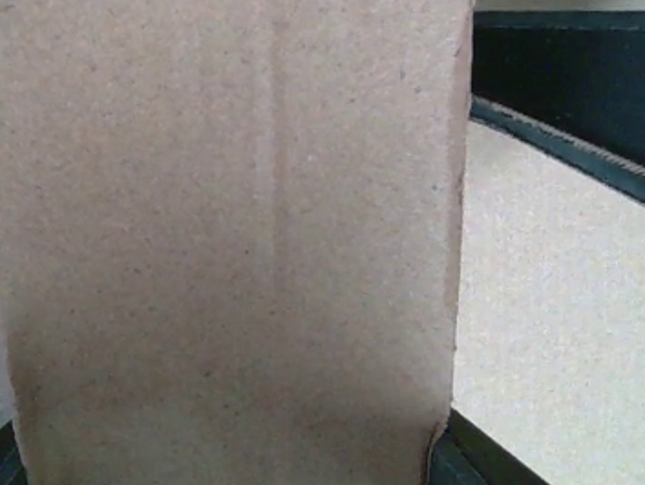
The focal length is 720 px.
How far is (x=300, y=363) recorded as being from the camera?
7.7cm

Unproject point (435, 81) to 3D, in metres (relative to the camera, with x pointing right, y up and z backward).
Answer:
(0.011, 0.016, -0.072)

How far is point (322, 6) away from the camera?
0.220 ft

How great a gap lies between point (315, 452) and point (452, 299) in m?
0.022

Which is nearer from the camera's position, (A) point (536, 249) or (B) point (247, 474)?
(B) point (247, 474)

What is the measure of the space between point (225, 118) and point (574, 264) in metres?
0.142

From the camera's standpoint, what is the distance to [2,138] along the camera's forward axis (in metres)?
0.064

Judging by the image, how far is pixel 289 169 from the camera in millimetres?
71

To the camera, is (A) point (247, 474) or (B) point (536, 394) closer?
(A) point (247, 474)

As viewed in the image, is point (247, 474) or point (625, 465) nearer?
point (247, 474)

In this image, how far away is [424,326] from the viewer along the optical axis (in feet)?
0.258

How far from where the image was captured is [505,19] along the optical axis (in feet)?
0.294

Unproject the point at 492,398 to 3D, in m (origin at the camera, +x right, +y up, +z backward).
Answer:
(0.043, -0.040, -0.196)

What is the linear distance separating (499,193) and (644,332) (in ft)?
0.188

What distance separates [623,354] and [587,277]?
0.025m

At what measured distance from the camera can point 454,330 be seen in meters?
0.080

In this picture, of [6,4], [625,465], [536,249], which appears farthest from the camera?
[625,465]

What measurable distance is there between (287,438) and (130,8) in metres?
0.047

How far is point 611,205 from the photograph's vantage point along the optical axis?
18.7 cm

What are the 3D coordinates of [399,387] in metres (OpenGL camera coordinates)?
(0.008, -0.015, -0.080)

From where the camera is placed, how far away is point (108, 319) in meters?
0.072

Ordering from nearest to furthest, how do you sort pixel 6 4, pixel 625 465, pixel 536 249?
pixel 6 4, pixel 536 249, pixel 625 465

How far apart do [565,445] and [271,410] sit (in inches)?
5.89
